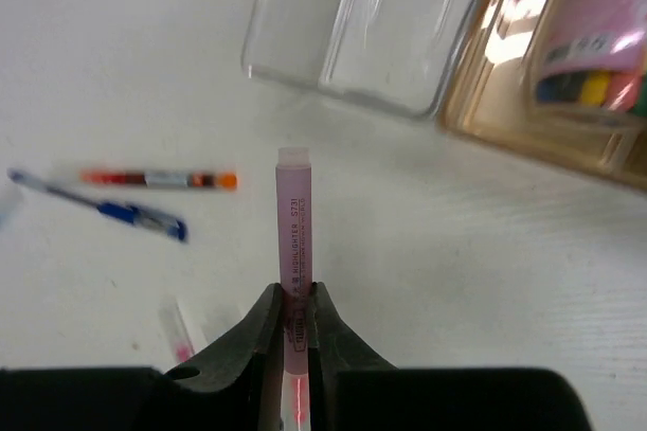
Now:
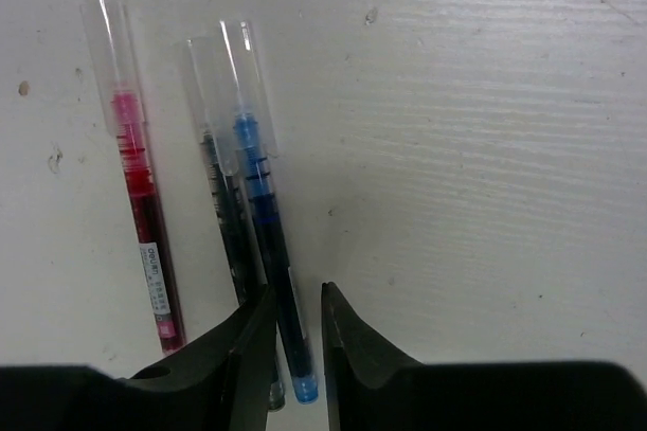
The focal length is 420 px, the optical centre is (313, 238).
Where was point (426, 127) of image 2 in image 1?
hidden
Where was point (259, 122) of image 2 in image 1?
hidden
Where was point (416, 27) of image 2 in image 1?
hidden
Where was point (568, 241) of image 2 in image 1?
hidden
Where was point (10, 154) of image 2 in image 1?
hidden
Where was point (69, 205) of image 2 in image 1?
hidden
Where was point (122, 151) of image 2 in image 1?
hidden
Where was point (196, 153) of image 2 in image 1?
hidden
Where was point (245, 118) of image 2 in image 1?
hidden
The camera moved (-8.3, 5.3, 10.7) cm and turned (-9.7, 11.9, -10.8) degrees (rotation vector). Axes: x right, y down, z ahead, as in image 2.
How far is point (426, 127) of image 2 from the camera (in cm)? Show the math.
Match in image 1: hidden, so can't triangulate
Depth by eye ≈ 13.6 cm
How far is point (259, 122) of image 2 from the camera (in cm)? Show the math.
Match in image 1: hidden, so can't triangulate
Depth by eye ≈ 14.3 cm
